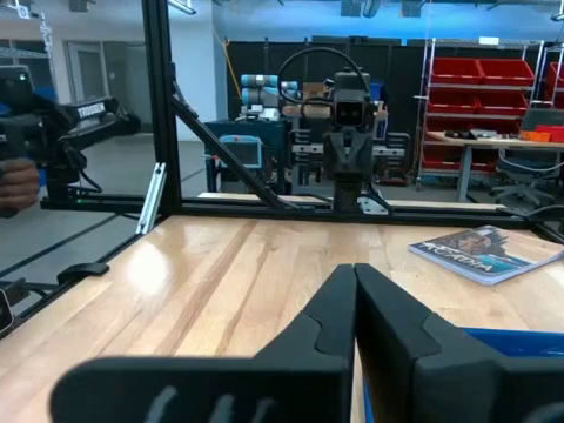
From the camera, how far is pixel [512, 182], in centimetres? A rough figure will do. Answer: approximately 382 cm
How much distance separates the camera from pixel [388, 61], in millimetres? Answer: approximately 3817 mm
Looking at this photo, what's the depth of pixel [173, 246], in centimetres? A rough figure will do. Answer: approximately 63 cm
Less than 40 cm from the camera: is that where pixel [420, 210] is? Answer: no
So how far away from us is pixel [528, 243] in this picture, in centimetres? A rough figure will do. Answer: approximately 61 cm
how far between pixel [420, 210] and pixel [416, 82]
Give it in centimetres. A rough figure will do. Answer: approximately 353 cm
